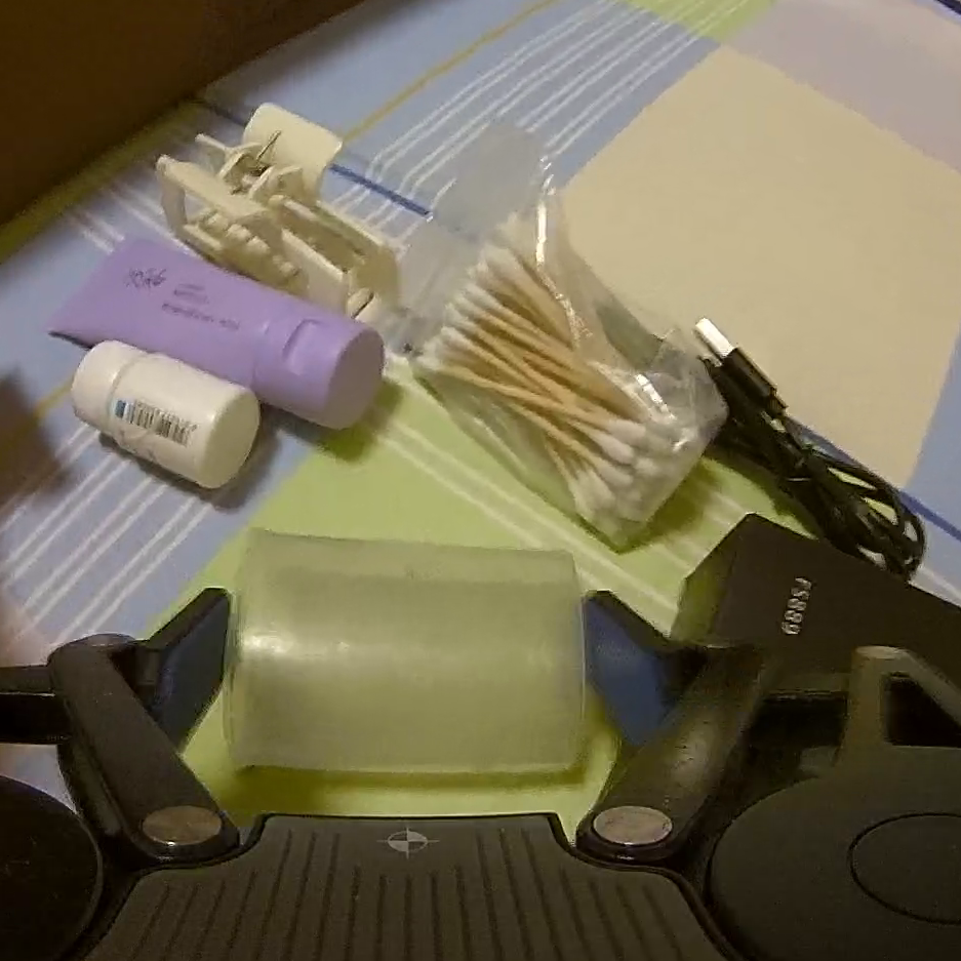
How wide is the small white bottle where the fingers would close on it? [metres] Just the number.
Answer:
0.026
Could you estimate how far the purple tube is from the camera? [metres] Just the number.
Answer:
0.186
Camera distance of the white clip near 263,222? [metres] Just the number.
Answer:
0.200
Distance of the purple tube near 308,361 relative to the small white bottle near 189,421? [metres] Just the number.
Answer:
0.032
